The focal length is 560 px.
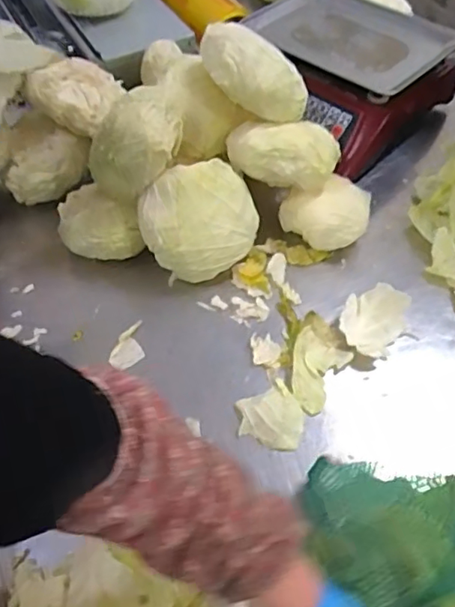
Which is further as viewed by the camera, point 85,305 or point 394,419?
point 85,305

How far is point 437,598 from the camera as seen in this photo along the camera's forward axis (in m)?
0.507

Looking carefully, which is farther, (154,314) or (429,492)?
(154,314)

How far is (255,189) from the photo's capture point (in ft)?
2.859

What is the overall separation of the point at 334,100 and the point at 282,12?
0.276 m

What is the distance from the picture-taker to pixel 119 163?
0.719m

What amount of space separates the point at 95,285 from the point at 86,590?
1.360ft

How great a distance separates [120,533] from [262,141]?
54.4 centimetres

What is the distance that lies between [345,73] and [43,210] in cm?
55.1

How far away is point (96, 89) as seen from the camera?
805 millimetres

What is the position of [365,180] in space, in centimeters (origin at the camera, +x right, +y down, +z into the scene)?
(23.5, -21.1, 95.1)

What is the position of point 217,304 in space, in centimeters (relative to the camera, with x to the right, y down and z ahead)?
(-1.3, 0.1, 76.9)

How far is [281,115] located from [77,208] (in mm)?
319

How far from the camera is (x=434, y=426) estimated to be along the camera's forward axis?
0.675 metres

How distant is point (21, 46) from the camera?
619mm

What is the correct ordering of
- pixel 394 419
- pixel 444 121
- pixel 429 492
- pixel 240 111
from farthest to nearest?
pixel 444 121 → pixel 240 111 → pixel 394 419 → pixel 429 492

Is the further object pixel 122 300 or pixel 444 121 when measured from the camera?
pixel 444 121

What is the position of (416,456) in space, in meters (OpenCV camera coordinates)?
(0.216, 0.175, 0.648)

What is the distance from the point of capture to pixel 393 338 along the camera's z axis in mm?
746

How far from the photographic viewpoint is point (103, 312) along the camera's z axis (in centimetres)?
78.1

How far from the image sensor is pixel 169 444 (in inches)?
16.10

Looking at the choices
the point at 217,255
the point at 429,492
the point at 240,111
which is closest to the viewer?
the point at 429,492

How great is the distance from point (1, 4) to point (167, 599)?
1.171m
